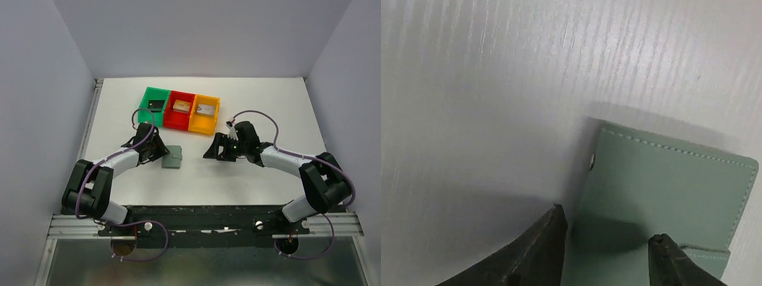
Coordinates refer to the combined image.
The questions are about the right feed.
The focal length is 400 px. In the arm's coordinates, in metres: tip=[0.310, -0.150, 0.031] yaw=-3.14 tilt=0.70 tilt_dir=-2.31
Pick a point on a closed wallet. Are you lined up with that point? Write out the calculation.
Closed wallet: pixel (669, 197)
Where the gripper would land if lowered straight down: (606, 240)
Offset right in the image ≈ 0.027 m
Offset up in the image ≈ 0.013 m
Image right, in the arm's axes = (cos(yaw), sin(yaw)) = (cos(-3.14), sin(-3.14)) = (-1.000, -0.002)
Image up, in the arm's axes = (-sin(yaw), cos(yaw)) = (0.002, -1.000)
Move = offset right × image right + offset up × image up = 0.027 × (-1.000, -0.002) + 0.013 × (0.002, -1.000) = (-0.027, -0.013) m
New position = tip + move = (0.310, -0.150) + (-0.027, -0.013) = (0.283, -0.163) m
Distance to move = √((-0.027)² + (-0.013)²) = 0.030 m
Lined up (within 0.02 m)? 0.030 ≥ 0.02, so no
